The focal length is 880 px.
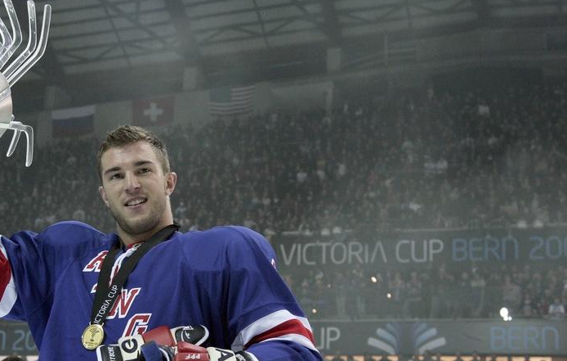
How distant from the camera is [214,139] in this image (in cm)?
2517

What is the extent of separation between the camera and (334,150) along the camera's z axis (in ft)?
76.8

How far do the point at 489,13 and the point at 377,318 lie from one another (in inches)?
423

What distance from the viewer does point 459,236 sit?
19.3 meters

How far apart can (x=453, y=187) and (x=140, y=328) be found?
63.3ft

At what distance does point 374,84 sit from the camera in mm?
25341

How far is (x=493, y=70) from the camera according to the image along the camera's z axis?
24184mm

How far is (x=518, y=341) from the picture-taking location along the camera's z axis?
16.8m

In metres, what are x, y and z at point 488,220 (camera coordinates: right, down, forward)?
(4.45, 0.87, 19.35)

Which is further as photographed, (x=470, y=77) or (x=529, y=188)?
(x=470, y=77)

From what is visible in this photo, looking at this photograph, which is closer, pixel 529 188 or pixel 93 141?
pixel 529 188

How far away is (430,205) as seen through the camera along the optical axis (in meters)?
20.4

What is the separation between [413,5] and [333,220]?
6796mm

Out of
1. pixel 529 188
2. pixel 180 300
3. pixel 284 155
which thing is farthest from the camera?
pixel 284 155

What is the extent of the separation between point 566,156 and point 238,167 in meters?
8.39

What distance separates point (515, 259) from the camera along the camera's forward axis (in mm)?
18532

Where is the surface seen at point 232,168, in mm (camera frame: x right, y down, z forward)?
(-1391, -333, 23853)

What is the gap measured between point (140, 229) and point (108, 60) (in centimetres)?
2532

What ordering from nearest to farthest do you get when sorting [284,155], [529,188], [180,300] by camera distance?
[180,300] < [529,188] < [284,155]

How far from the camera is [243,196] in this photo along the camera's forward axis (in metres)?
22.7

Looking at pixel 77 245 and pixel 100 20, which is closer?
pixel 77 245

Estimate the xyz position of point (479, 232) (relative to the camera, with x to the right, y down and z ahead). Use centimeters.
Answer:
(422, 112, 1908)

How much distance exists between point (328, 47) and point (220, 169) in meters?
5.15
